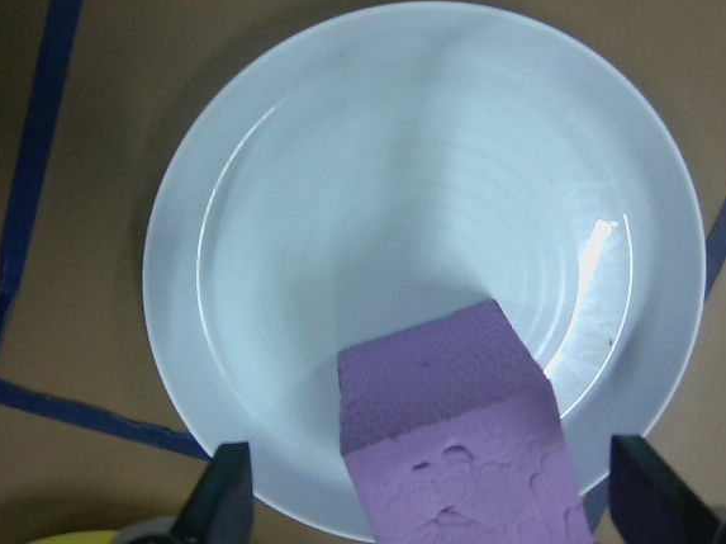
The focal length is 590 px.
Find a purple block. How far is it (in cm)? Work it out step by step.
Pixel: (454, 454)
Edges: (350, 472), (557, 417)
Size in pixels = sqrt((557 - 350)**2 + (472 - 417)**2) = 214 px
Actual size ~ 6.2 cm
Distance from the camera = focal length * actual size / size in pixels = 590 * 6.2 / 214 = 17.1 cm
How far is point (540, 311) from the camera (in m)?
0.230
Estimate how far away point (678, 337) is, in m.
0.226
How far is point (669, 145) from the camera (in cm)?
20.8
